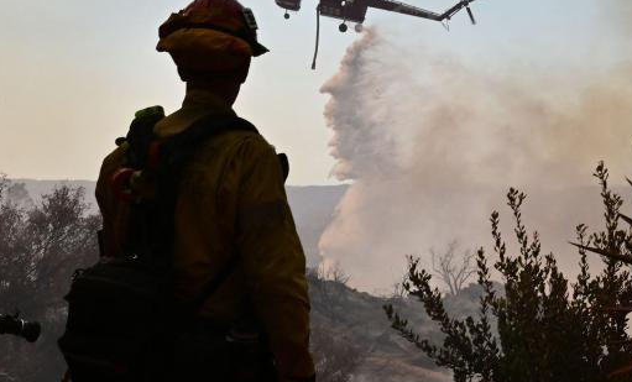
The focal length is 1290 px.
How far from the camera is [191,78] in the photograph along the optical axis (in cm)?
385

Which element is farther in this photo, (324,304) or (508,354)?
(324,304)

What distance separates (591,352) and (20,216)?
27709 mm

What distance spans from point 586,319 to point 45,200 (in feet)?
89.0

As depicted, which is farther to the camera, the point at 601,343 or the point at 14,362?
the point at 14,362

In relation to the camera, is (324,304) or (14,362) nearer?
(14,362)

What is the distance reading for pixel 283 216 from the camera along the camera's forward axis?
11.9 ft

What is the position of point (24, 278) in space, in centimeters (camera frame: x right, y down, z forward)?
(-702, 211, 3107)

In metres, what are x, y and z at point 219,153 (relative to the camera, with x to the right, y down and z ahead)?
(-0.27, -0.11, 3.66)

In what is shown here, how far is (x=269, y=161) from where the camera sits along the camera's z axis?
366 cm

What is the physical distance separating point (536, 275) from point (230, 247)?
246 inches

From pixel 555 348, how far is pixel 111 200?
18.7ft

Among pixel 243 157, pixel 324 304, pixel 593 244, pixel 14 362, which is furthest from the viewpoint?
pixel 324 304

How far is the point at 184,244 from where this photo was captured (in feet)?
12.0

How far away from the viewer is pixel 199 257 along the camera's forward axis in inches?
143

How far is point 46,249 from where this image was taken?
32.3 m

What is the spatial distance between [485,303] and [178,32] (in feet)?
21.3

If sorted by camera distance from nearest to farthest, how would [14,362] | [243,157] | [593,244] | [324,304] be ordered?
[243,157] → [593,244] → [14,362] → [324,304]

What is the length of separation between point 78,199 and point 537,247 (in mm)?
25787

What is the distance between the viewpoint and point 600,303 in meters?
8.73

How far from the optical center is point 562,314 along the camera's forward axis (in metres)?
9.13

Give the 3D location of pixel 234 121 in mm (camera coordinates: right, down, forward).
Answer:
(-236, -201, 3741)

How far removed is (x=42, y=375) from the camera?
3374 centimetres
